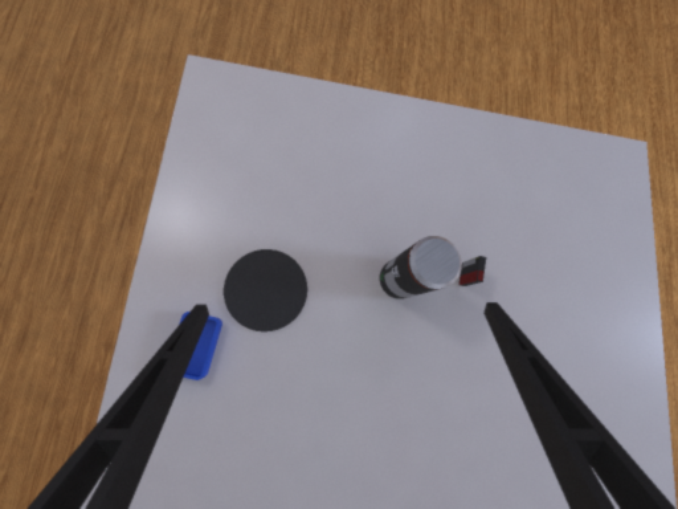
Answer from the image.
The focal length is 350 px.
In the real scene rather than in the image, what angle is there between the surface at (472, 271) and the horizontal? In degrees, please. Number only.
89
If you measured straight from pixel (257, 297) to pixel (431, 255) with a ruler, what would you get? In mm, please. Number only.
221
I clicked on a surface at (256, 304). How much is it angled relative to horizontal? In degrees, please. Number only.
0
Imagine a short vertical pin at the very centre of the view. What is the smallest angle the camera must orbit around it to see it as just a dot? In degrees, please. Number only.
14
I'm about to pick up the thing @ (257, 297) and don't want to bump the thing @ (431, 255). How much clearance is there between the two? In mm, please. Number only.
95
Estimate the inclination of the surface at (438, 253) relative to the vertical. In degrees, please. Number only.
90
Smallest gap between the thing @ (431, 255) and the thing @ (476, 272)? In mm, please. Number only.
58
